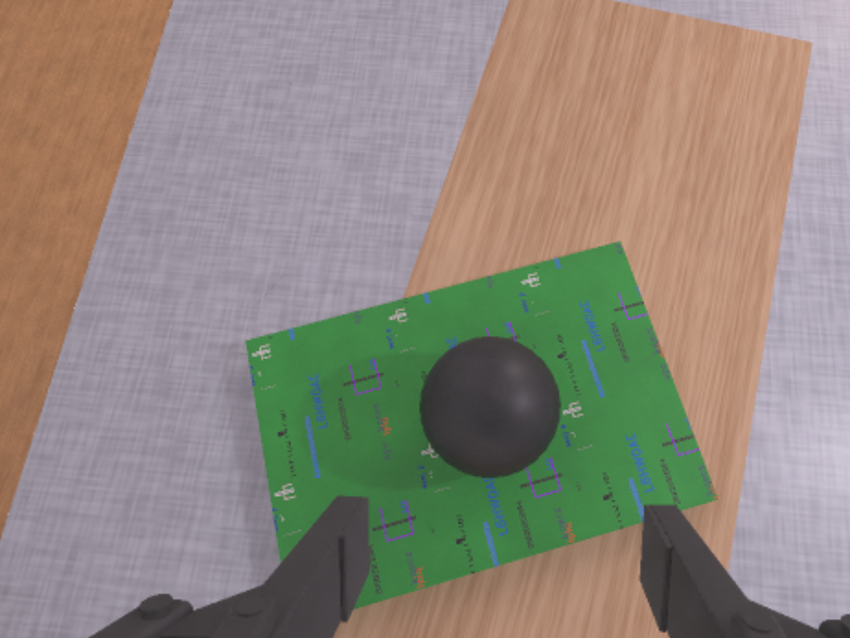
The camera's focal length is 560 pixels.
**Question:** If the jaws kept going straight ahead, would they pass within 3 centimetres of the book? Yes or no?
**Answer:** no

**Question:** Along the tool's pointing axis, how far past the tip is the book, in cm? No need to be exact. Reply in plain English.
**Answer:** Along the tool axis, the book sits beyond the tool tip by 14 centimetres.

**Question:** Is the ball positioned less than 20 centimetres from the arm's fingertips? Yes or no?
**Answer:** yes

